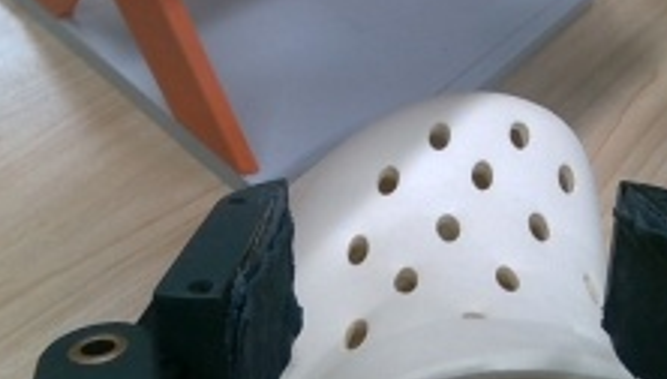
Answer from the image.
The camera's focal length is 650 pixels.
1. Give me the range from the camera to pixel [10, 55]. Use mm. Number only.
273
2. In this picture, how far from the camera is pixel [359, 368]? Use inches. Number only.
4.4
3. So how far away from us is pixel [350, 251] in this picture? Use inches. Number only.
6.4
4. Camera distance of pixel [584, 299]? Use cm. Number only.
15.6
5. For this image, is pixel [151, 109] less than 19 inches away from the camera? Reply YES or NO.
YES.
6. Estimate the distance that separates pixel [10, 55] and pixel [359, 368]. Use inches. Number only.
8.9
